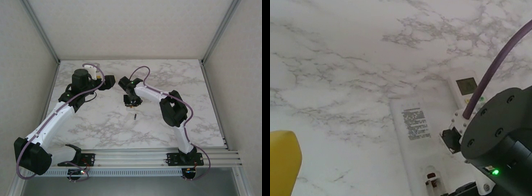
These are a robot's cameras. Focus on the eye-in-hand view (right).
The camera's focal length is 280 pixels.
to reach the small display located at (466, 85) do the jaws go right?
Yes
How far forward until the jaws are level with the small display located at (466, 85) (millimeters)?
311 mm
